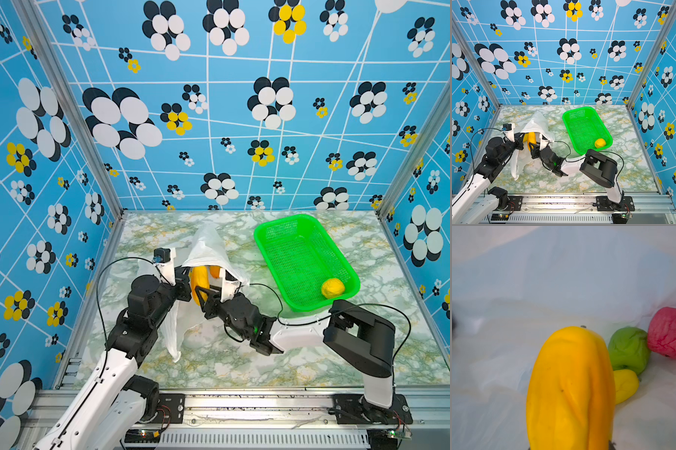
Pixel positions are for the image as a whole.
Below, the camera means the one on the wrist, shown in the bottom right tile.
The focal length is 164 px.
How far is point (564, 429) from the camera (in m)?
0.075
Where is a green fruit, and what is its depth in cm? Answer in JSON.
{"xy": [629, 349], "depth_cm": 23.8}
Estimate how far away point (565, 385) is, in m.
0.080
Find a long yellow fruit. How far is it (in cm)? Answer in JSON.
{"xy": [571, 404], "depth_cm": 7.7}
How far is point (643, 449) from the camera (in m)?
0.213
